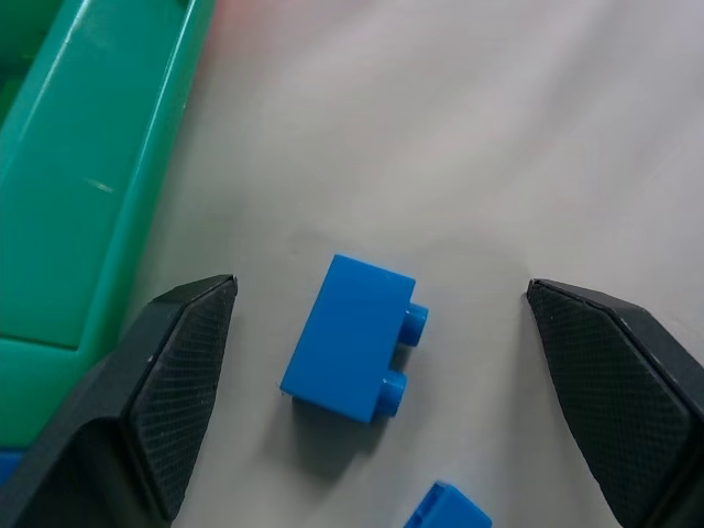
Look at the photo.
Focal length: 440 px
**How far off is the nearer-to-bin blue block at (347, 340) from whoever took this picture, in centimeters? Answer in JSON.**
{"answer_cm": 8.7}

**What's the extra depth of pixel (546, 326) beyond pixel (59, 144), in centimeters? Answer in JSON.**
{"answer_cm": 2.1}

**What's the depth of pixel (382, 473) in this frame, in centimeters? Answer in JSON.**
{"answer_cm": 9.0}

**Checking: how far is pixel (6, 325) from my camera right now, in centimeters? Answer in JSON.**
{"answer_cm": 6.7}

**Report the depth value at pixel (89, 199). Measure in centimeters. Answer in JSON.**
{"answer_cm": 7.8}

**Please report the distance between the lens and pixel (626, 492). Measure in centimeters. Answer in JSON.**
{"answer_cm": 6.7}

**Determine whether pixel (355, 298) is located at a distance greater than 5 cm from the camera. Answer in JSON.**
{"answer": true}

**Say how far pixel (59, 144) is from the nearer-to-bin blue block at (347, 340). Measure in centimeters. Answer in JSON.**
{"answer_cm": 6.4}

